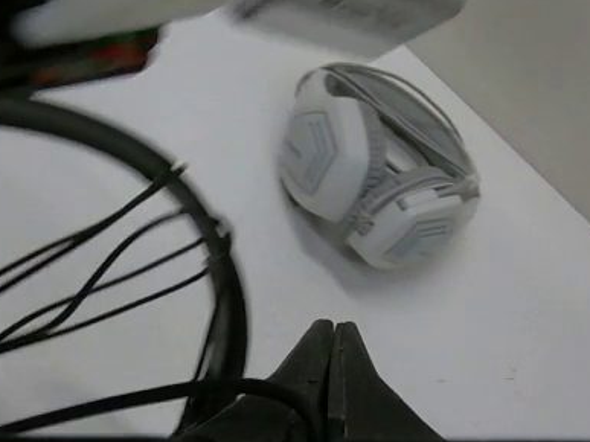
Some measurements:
- distance from camera to point (270,418) in centimeters? No need to be exact.
- Its depth is about 8 cm.
- Nearer to camera: point (256,403), or point (273,160)?
- Looks like point (256,403).
- Estimate the distance that separates point (200,314) and point (270,418). In centimeters, please. No need to be exact.
- Just about 35 cm.
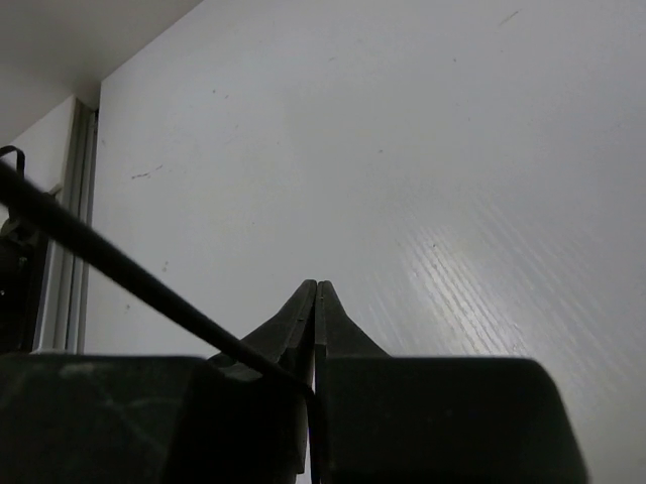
- distance from camera to point (359,292) in centimeters? No need to be exact.
- Its depth is about 21 cm.
- Nearer to camera: point (447,176), or point (13,260)?
- Looks like point (447,176).
- Estimate the distance that separates point (358,349) and point (359,292). In centimeters, please. No need to be exact.
- Just about 13 cm.
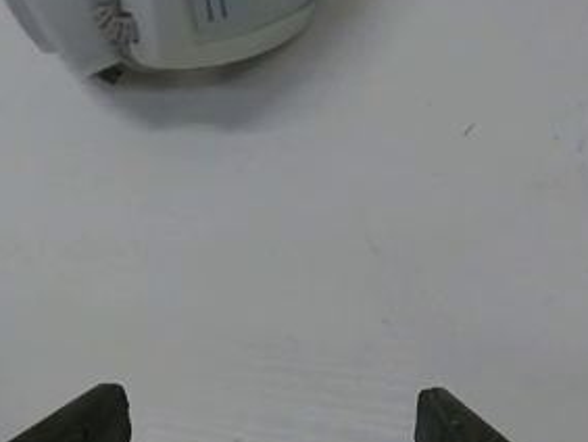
- distance from camera to point (3,174) in centimeters? No need to be exact.
- Its depth is about 43 cm.
- Nearer to camera: point (497,34), or point (486,415)?
- Looks like point (486,415).
- Estimate the distance that separates point (3,174) and point (236,274). In centimeters, please. No need to be exact.
- Just about 16 cm.
